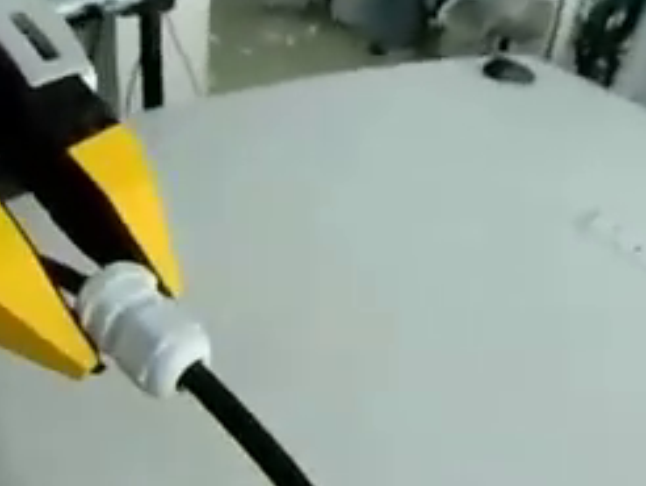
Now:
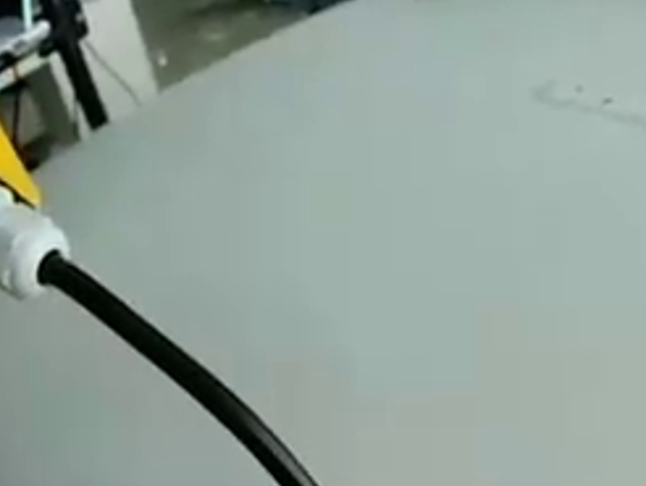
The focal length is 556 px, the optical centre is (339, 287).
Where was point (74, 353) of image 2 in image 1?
hidden
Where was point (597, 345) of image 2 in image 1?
[569, 477]
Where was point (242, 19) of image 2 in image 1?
[305, 29]
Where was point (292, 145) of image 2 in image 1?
[341, 196]
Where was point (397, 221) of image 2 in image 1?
[423, 307]
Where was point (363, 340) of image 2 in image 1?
[369, 412]
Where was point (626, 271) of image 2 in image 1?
[611, 417]
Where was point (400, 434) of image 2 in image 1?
out of view
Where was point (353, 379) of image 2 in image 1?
[351, 446]
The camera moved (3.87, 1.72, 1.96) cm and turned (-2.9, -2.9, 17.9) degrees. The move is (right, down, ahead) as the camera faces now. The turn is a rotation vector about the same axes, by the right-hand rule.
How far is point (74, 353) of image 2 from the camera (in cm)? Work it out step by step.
In image 1: hidden, so can't triangulate
Depth by eye ≈ 32.5 cm
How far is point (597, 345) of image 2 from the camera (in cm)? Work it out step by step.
In image 1: (569, 477)
Lens distortion: too large to triangulate
Depth by eye ≈ 26.7 cm
